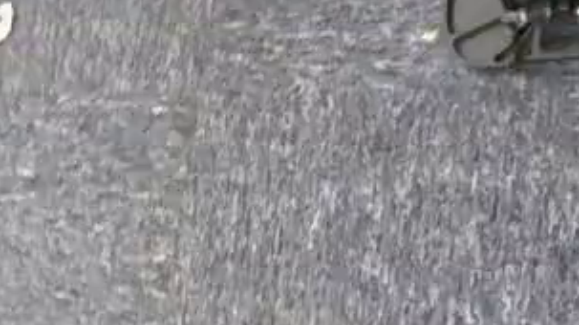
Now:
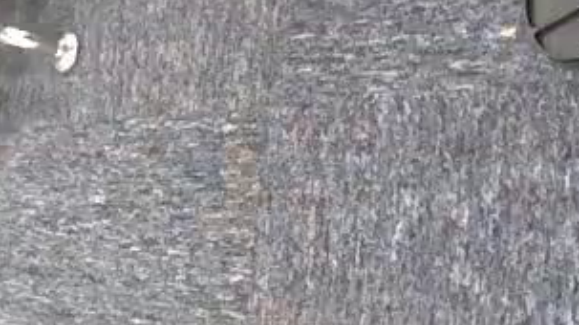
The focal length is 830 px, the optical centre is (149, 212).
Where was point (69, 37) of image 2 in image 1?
[4, 7]
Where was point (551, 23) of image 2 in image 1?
[468, 32]
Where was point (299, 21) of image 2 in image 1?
[232, 10]
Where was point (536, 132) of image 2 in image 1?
[448, 134]
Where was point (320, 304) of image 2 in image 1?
[238, 287]
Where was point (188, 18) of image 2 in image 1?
out of view
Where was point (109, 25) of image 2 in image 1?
out of view
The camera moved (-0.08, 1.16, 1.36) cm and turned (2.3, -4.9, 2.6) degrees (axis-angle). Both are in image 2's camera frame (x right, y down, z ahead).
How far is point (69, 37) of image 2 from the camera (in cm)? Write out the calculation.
In image 1: (4, 7)
Lens distortion: small
Corrected for the turn = (4, 7) rotated by (-2.3, 4.9, -2.6) degrees = (69, 49)
Disparity in y = 49 - 37 = 12 px
Pixels from centre = 49 - 212 = -163 px
Depth = (focal length × move down - pixels from centre × move ahead) / disparity = (830 × 1.16 - (-163) × 1.36) / 12 = (962.8 - (-221.68)) / 12 = 1184.48 / 12 = 98.7 cm
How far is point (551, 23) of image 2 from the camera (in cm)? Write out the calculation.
In image 1: (468, 32)
Lens distortion: small
Corrected for the turn = (468, 32) rotated by (-2.3, 4.9, -2.6) degrees = (541, 44)
Disparity in y = 44 - 23 = 21 px
Pixels from centre = 44 - 212 = -168 px
Depth = (focal length × move down - pixels from centre × move ahead) / disparity = (830 × 1.16 - (-168) × 1.36) / 21 = (962.8 - (-228.48)) / 21 = 1191.28 / 21 = 56.7 cm
